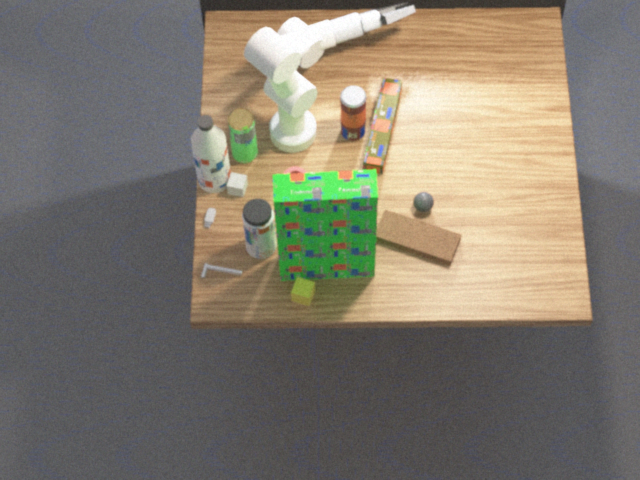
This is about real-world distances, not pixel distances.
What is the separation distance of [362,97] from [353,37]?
0.19m

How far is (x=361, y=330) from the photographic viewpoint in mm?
3418

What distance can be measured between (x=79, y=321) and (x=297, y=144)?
0.89 meters

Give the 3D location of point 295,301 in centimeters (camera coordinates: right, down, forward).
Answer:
(-4.8, 12.2, 273.3)

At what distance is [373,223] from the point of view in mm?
2567

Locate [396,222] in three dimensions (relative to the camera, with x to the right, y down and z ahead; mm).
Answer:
(155, -35, 2794)

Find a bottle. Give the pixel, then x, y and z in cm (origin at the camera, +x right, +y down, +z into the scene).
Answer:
[210,156], at (-21.7, -16.5, 273.4)

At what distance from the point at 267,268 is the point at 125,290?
81.0cm

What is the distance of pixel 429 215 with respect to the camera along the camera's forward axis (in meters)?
2.82

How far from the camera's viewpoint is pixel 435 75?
2990mm

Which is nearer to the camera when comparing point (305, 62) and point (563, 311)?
point (563, 311)

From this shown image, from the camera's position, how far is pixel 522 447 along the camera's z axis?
3.27m

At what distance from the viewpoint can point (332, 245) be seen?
2.64 m

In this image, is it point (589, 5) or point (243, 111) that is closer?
point (243, 111)

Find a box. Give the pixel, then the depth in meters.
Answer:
[326, 224], 2.563 meters

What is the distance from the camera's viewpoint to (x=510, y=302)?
2727 mm

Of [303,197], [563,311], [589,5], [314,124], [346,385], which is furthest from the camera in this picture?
[589,5]

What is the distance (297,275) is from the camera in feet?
8.99

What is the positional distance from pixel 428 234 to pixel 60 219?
120.0 cm
